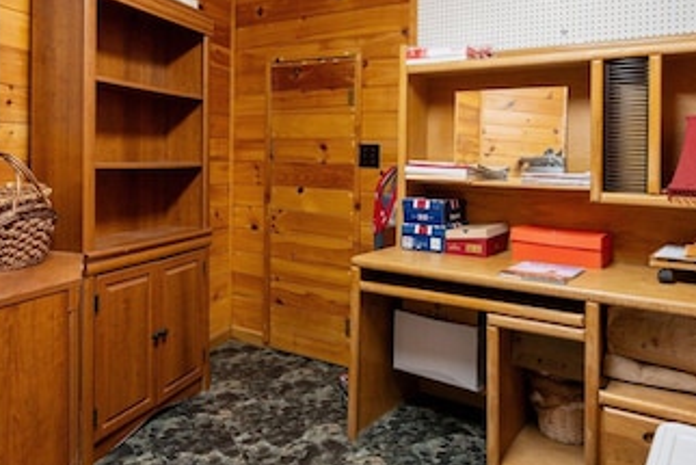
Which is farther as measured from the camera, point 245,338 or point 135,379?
point 245,338

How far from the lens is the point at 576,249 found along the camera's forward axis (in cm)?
211

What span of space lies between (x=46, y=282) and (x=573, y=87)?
211 cm

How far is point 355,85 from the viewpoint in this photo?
9.59ft

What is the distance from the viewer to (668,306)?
1.61 meters

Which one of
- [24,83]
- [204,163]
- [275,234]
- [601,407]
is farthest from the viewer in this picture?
[275,234]

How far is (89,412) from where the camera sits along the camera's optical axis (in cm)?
212

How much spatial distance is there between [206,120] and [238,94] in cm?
74

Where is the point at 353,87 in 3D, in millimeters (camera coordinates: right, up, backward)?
(38, 826, -2937)

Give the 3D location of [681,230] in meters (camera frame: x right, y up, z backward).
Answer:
(1.33, 0.02, -2.09)

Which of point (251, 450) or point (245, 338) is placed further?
point (245, 338)

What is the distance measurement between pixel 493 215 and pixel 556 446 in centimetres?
101

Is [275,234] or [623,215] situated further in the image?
[275,234]

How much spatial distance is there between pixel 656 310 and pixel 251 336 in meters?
2.41

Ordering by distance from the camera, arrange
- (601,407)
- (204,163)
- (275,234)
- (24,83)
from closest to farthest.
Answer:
(601,407)
(24,83)
(204,163)
(275,234)

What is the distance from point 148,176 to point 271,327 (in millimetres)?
1178

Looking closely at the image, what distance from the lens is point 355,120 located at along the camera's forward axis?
116 inches

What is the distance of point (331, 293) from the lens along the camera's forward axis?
3137mm

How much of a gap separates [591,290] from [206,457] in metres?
1.59

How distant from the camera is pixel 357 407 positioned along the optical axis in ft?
7.74

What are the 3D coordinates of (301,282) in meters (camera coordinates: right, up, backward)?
(-0.27, -0.27, -3.24)

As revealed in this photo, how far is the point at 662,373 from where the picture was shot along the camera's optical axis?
1.78 metres

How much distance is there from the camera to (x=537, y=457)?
6.82 feet
